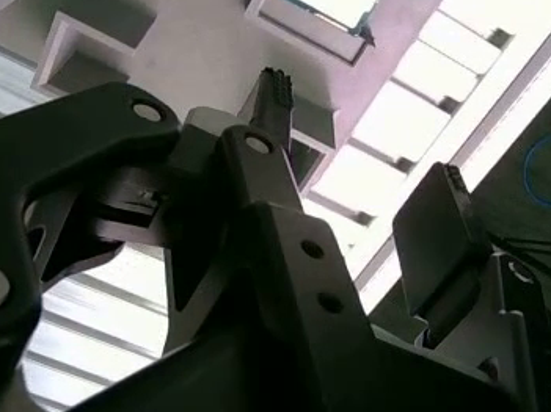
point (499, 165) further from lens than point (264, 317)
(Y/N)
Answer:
Y.
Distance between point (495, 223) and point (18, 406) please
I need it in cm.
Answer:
Roughly 142.5 centimeters in a straight line.
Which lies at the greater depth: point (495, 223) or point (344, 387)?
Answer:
Point (495, 223) is further away.
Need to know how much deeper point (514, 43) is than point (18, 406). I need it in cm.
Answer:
Around 22.0 centimeters deeper.
